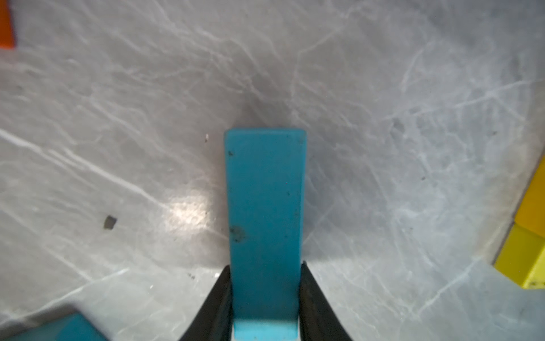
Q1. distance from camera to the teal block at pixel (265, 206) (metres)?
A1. I'd estimate 0.072 m.

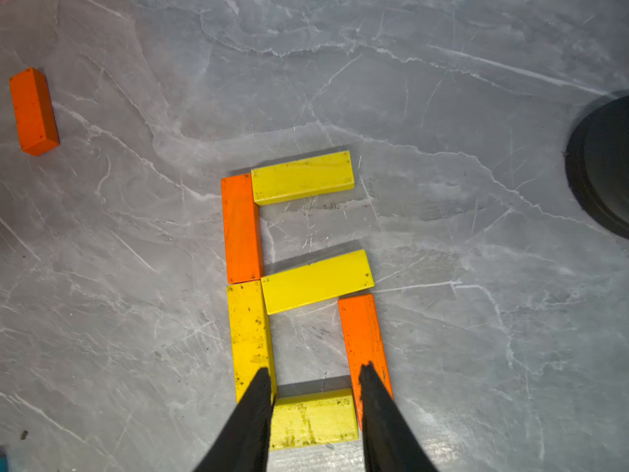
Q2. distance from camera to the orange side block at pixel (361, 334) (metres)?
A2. I'd estimate 0.207 m.

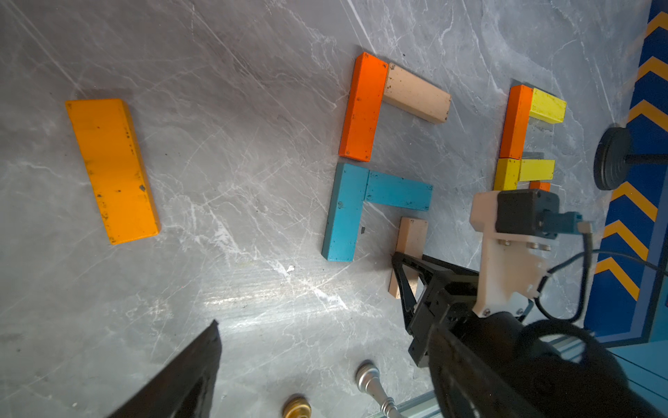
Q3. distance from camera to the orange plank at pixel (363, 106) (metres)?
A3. I'd estimate 0.219 m.

